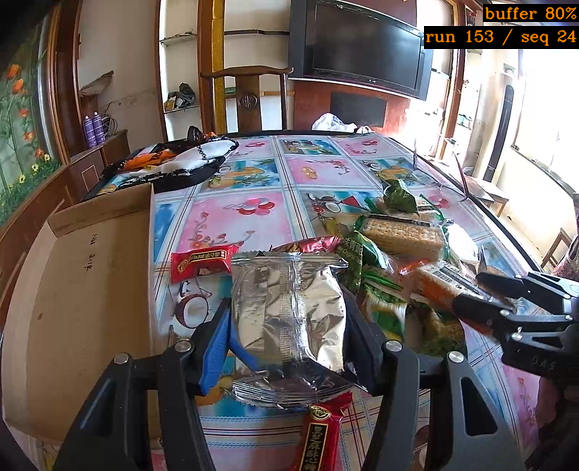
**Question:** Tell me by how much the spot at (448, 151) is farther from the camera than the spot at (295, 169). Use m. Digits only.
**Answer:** 1.314

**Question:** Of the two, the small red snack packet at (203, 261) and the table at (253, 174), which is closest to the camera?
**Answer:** small red snack packet

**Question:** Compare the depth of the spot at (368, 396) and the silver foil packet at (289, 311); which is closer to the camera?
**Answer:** silver foil packet at (289, 311)

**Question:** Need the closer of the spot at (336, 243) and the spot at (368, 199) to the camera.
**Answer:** spot at (336, 243)

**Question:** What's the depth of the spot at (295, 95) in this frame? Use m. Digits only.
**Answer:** 1.319

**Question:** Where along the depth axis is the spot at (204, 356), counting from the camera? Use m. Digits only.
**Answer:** 0.071

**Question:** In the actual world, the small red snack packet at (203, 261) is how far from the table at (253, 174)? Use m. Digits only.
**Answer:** 0.221

